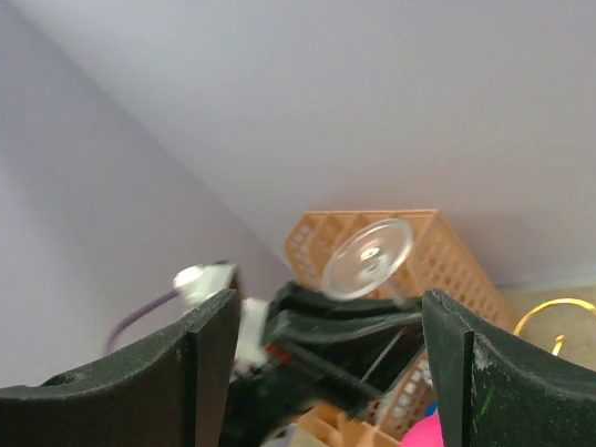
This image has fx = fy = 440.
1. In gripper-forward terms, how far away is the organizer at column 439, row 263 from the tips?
That'd be 26.2 cm.
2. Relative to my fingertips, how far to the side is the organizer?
Looks like 13.8 cm to the right.
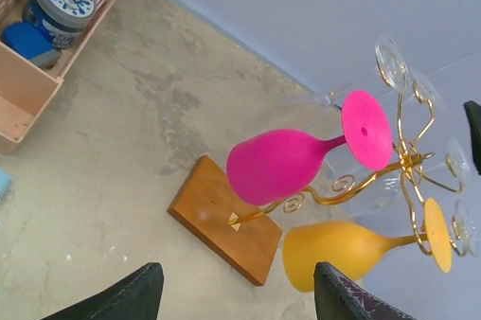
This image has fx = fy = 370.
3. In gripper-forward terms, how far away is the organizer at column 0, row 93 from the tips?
That'd be 29.3 cm.
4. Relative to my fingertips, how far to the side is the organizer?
Looks like 28.1 cm to the left.
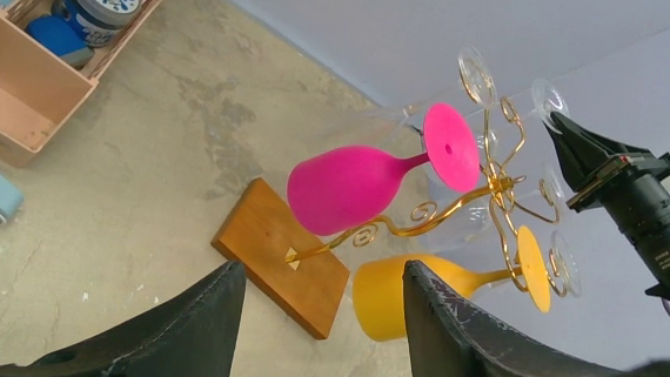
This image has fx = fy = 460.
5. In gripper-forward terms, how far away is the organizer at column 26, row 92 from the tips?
That'd be 27.4 cm.
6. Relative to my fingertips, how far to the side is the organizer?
Looks like 29.1 cm to the left.
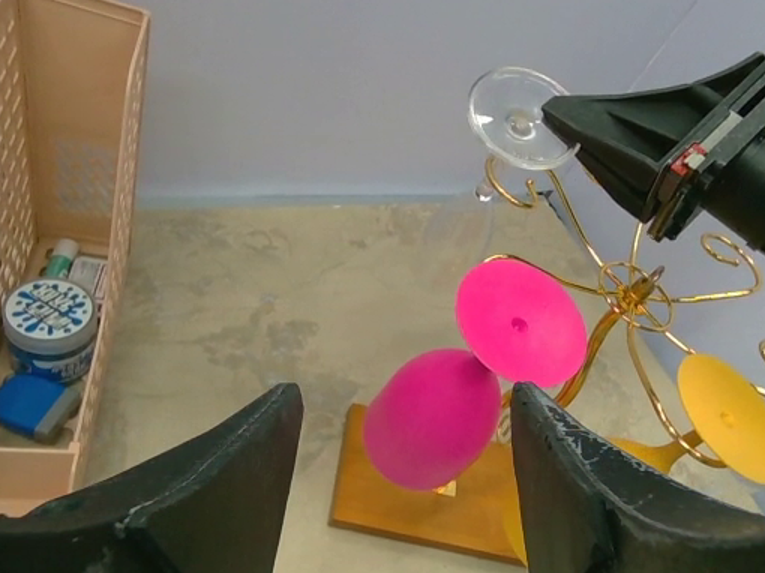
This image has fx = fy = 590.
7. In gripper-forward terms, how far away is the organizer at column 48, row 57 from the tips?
That'd be 34.1 cm.
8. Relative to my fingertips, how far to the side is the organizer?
Looks like 28.0 cm to the left.
